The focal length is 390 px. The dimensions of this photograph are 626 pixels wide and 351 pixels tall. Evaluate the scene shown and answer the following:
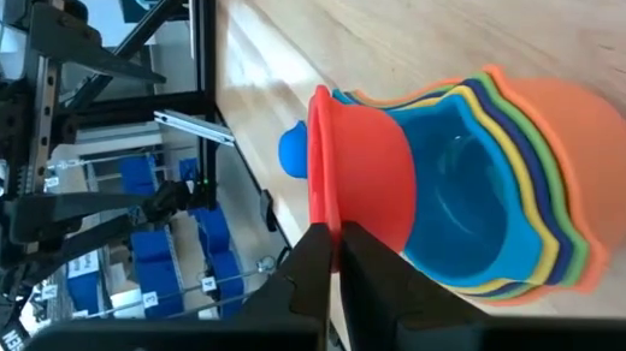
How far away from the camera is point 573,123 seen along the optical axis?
0.410 ft

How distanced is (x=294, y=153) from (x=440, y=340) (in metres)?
0.330

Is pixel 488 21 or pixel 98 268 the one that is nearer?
pixel 488 21

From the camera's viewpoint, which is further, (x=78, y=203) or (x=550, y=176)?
(x=78, y=203)

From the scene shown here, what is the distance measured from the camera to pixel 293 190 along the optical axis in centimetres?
44.3

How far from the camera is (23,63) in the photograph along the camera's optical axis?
0.753 feet

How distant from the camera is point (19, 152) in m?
0.231

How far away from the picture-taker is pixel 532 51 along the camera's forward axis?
0.172 m

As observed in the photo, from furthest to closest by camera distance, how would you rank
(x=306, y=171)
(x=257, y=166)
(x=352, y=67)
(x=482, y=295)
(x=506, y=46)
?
(x=257, y=166)
(x=306, y=171)
(x=352, y=67)
(x=506, y=46)
(x=482, y=295)

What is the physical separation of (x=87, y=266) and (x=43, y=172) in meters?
3.251

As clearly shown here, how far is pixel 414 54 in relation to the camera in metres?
0.235

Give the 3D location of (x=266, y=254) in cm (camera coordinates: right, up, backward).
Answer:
(-42.5, -70.9, -348.8)

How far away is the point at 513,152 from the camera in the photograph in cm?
11.8

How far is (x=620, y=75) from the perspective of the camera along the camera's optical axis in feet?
0.478

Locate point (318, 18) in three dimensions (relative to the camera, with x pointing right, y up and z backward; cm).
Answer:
(0.4, 13.1, -32.4)

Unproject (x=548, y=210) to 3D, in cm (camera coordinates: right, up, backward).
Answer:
(6.8, -1.0, -11.7)

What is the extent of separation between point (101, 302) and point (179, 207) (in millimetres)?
2601

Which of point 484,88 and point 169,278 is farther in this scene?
point 169,278

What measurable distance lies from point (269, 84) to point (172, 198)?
454 mm

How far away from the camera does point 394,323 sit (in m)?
0.059

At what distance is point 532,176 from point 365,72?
7.20 inches

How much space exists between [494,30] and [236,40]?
0.407 metres

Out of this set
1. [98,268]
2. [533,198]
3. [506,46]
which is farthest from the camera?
[98,268]
